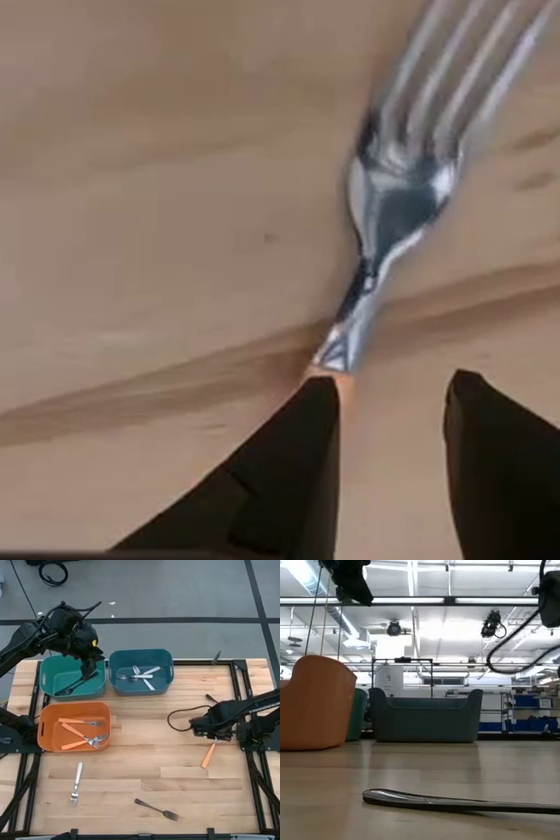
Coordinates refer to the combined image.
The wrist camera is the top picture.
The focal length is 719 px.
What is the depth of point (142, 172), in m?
0.14
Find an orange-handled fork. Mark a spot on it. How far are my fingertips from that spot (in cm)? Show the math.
Where the fingertips would meet: at (401, 397), depth ≈ 10.9 cm
Orange-handled fork: at (408, 203), depth ≈ 15.2 cm
Ahead = object depth - fingertip depth = 15.2 - 10.9 = 4.3 cm
Right of the fingertips ≈ 0.6 cm
Down from the fingertips ≈ -3.4 cm
Distance = √(ahead² + right² + down²) = √(4.3² + 0.6² + (-3.4)²) = 5.5 cm
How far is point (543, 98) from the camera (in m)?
0.15
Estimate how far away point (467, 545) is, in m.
0.09
